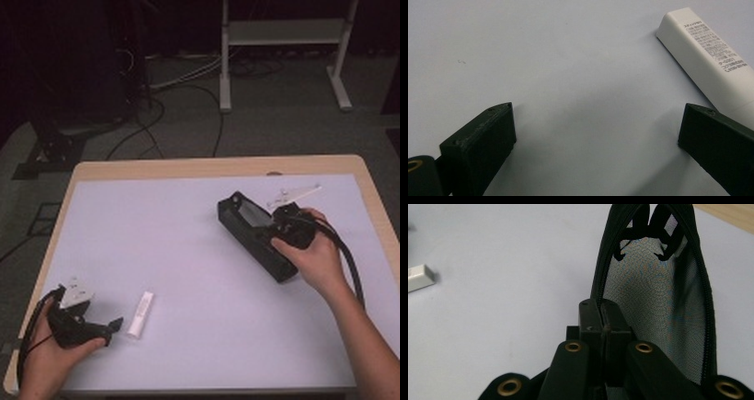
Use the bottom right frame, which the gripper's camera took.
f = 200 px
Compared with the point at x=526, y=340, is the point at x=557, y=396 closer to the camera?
Yes
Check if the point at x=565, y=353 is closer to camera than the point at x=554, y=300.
Yes
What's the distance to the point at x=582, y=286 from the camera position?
0.23 meters
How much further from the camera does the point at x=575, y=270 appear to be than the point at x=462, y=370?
0.05 meters
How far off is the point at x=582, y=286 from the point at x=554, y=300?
0.04 meters
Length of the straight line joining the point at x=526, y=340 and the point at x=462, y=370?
0.07 meters
